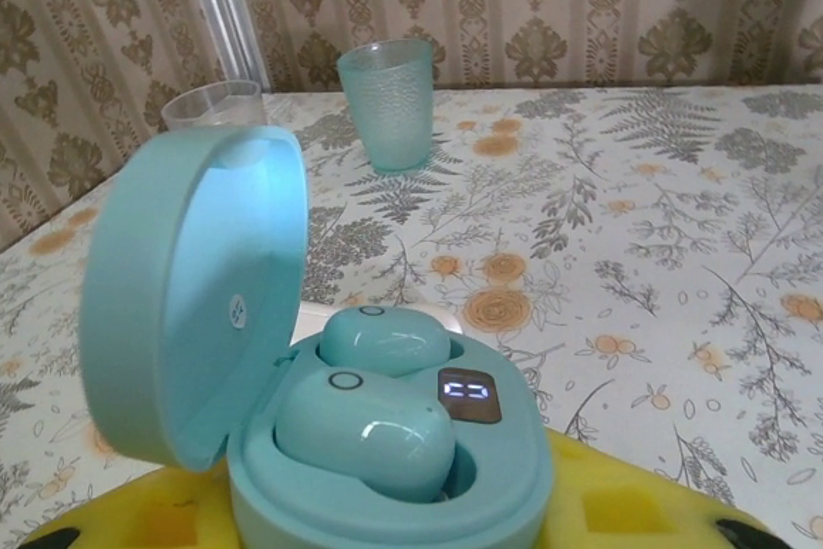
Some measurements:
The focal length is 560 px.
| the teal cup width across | 6.7 centimetres |
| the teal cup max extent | 11.5 centimetres |
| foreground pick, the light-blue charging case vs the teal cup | The light-blue charging case |
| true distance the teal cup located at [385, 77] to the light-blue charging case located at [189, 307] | 38.9 centimetres |
